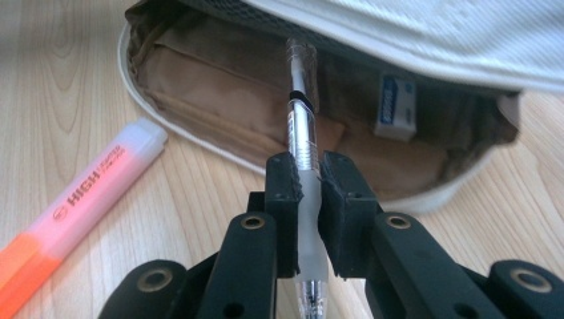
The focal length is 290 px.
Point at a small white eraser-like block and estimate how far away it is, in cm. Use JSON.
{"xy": [398, 108], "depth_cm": 14.3}
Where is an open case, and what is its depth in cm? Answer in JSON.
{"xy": [220, 87], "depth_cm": 18.0}
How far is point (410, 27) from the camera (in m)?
0.09
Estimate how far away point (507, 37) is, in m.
0.09
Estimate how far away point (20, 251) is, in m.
0.13
